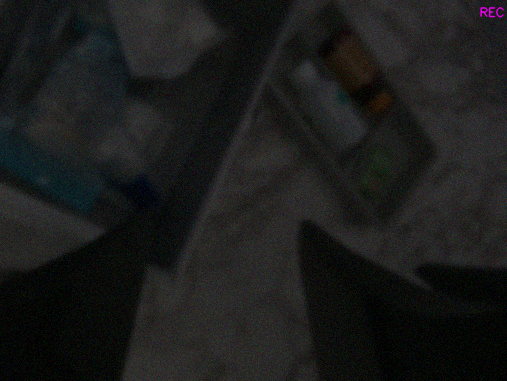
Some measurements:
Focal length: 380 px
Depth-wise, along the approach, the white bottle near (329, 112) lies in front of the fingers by 22.1 cm.
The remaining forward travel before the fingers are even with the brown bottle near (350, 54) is 28.3 cm.
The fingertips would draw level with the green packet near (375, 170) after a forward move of 20.5 cm.
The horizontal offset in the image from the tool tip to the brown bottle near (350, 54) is 12.9 cm right.
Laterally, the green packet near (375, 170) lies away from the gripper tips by 16.5 cm right.
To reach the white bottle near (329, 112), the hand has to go right.
